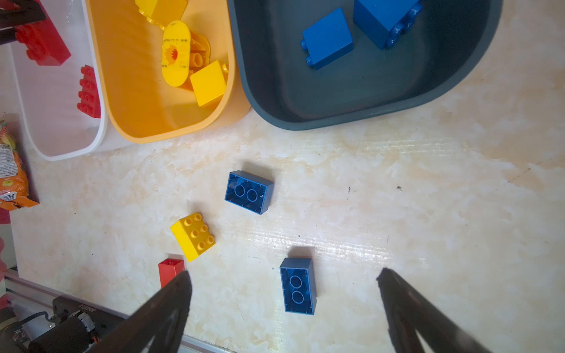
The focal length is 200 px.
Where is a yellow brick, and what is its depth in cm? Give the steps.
Pixel: (195, 239)
Opposite edges: (183, 218), (202, 252)
Size in pixels = √((202 − 183)² + (252 − 218)²) = 39 px
Physical size ≈ 4.6 cm
Distance = focal length × physical size ÷ size in pixels = 200 × 4.6 ÷ 39 = 23.6 cm
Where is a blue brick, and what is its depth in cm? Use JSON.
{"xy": [250, 189], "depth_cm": 21.5}
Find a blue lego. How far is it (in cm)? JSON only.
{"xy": [326, 42], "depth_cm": 18.1}
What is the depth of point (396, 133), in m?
0.187
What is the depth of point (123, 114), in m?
0.221
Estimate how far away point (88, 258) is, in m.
0.361
